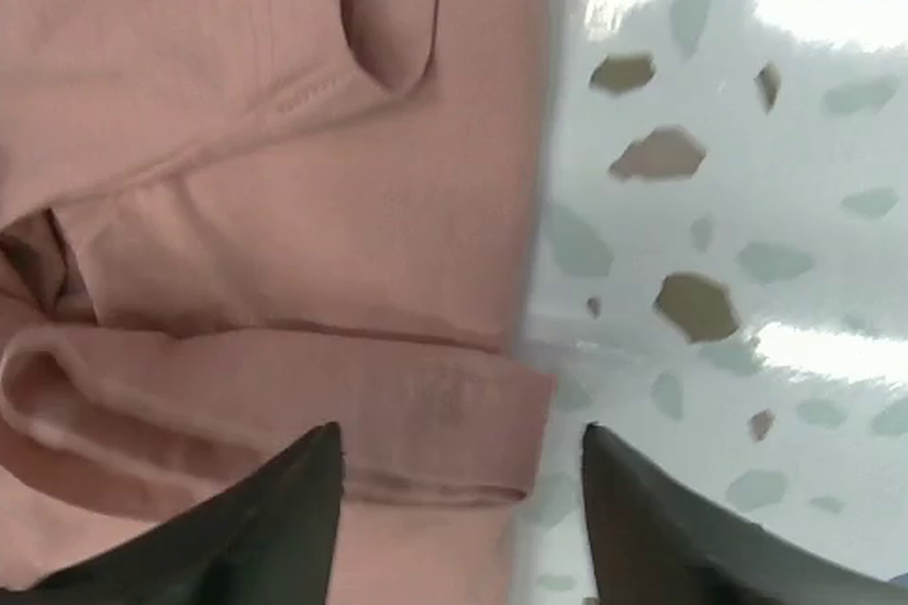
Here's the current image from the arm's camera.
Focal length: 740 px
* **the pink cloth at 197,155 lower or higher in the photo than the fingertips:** Higher.
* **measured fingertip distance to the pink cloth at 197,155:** 4.0 inches.
